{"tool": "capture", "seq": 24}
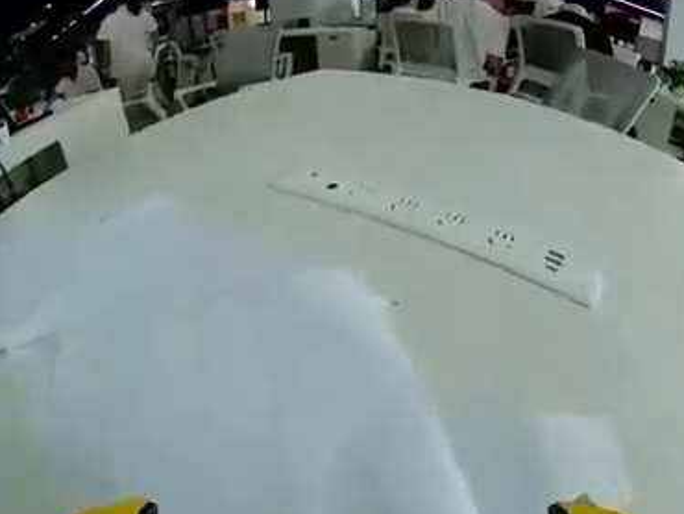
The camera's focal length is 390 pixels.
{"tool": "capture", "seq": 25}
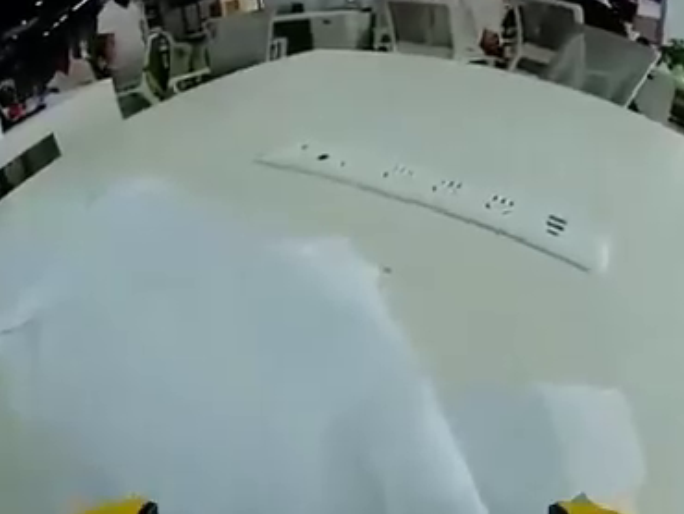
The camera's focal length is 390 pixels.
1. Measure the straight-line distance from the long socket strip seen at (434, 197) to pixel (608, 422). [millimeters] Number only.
192
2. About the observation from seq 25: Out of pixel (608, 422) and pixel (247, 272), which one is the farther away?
pixel (247, 272)
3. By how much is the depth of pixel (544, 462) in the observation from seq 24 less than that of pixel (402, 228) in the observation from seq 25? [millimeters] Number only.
109
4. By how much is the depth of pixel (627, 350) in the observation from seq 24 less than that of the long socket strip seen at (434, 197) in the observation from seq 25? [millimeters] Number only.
91
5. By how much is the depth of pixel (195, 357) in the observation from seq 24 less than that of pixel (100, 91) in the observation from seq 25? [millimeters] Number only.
1404
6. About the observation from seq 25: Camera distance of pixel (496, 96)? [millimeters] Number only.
512
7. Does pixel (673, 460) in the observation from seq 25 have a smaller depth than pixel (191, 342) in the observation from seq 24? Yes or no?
yes
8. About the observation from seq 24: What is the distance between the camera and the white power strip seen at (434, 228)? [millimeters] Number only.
292
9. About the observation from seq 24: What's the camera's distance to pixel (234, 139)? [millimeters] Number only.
509
